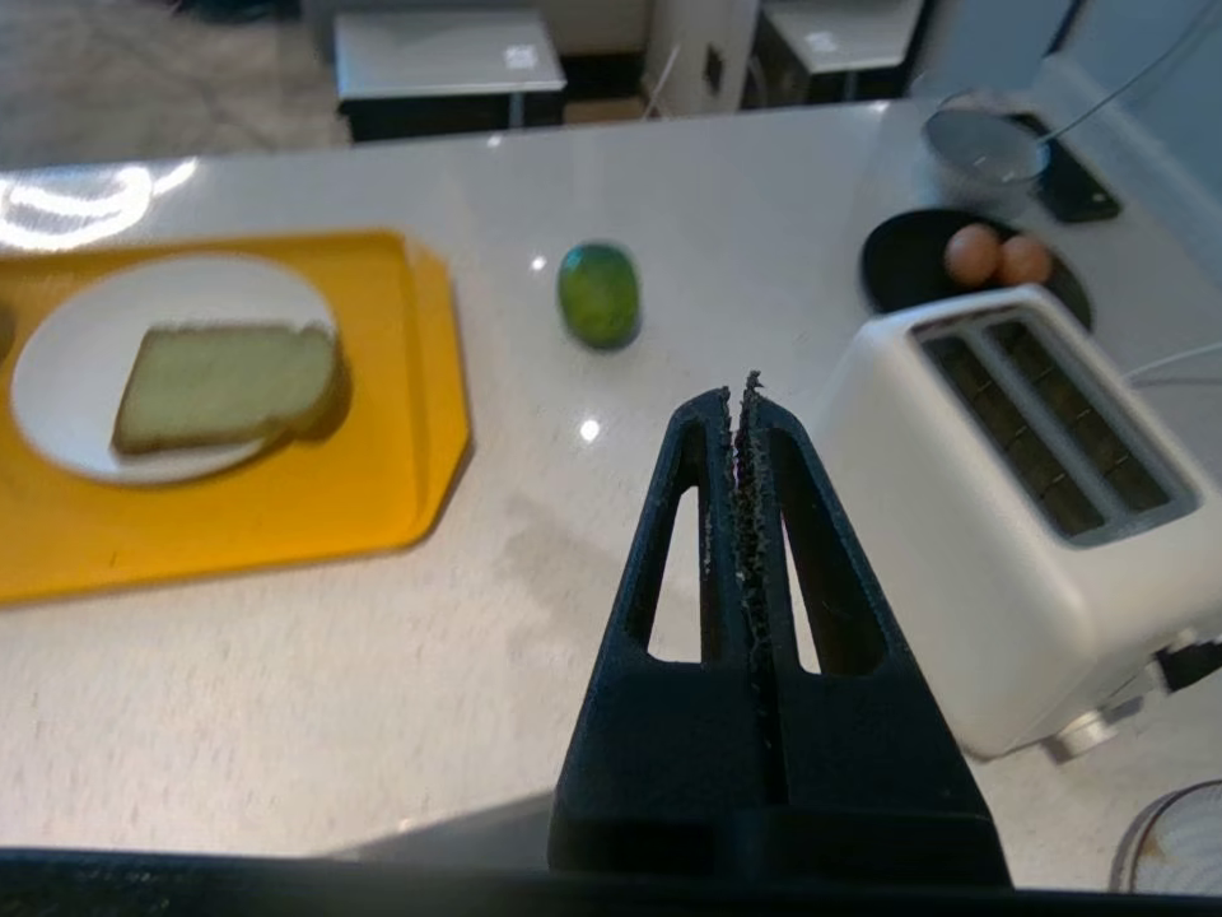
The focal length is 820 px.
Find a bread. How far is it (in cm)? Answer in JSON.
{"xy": [224, 387], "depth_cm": 53.3}
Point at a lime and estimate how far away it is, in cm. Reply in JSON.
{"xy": [598, 293], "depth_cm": 59.3}
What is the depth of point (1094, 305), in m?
0.730
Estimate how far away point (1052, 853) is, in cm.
45.5
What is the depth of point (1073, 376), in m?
0.444
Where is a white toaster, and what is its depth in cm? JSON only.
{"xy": [1045, 510], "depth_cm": 38.7}
